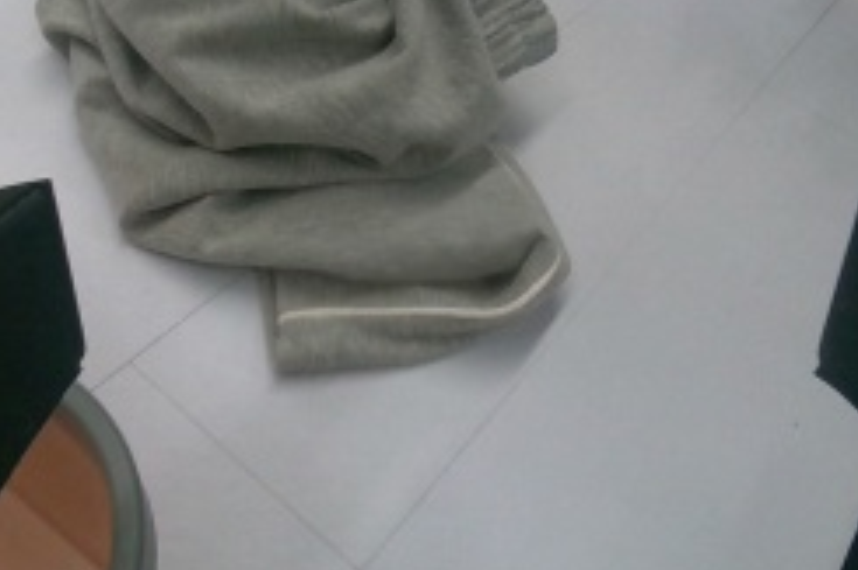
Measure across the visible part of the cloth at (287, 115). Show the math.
Real size ≈ 14.7 cm
Edge pixels: (83, 125), (503, 105)
Size in pixels = √((503 − 83)² + (125 − 105)²) = 420 px
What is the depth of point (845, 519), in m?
0.236
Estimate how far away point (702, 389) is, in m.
0.256
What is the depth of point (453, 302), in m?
0.242
